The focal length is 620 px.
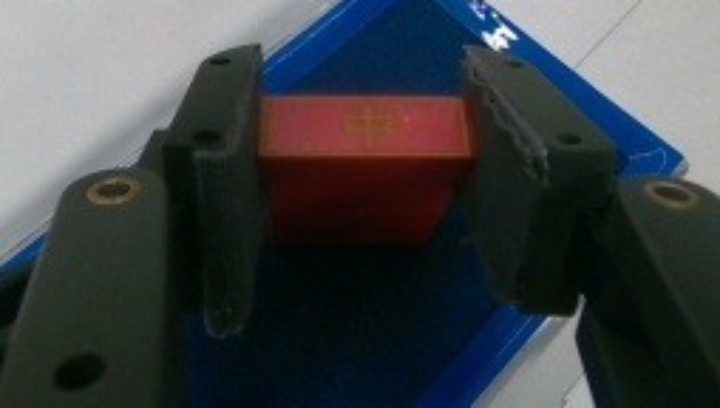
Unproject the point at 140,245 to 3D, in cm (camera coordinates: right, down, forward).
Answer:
(-2.4, 0.4, 6.6)

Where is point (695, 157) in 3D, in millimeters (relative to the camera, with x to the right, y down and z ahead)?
(84, -12, 160)

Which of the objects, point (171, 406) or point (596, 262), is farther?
point (596, 262)

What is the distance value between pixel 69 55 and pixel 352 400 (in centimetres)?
11.3

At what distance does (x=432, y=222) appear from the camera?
4.97 inches

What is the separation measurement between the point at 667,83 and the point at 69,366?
163 mm

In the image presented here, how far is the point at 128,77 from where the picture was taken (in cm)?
15.4

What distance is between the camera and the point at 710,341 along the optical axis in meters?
0.06

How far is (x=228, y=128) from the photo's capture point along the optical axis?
8.2cm

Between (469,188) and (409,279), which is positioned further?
(409,279)

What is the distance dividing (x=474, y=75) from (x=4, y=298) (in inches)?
3.01

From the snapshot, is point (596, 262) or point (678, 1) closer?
point (596, 262)

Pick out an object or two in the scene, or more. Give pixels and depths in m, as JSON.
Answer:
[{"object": "red block", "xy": [361, 168], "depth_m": 0.101}, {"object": "blue tray", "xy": [403, 26], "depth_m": 0.149}]

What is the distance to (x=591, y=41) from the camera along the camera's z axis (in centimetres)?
16.9

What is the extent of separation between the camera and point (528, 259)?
0.288 feet

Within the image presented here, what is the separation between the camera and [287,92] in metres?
0.14

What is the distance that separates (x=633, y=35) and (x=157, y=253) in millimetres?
153

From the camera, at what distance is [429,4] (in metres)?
0.15
